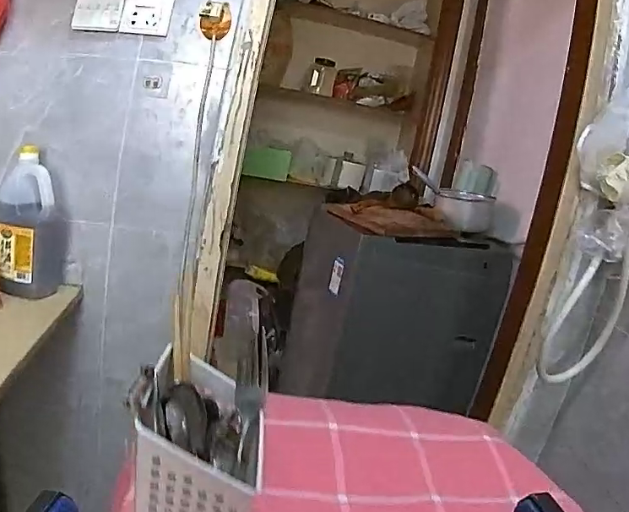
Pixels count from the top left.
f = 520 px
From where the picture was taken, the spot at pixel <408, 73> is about 2216 mm away.
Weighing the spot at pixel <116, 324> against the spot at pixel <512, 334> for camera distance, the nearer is the spot at pixel <116, 324>.
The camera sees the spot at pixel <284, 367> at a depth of 1822 mm.
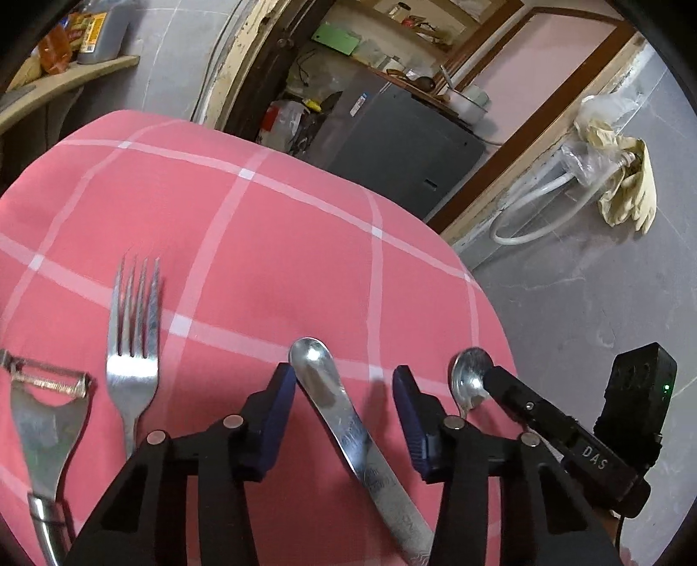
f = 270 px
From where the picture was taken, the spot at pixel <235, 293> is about 121 mm away.
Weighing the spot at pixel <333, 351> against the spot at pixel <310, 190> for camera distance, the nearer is the spot at pixel <333, 351>.
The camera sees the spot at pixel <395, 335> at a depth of 158 mm.
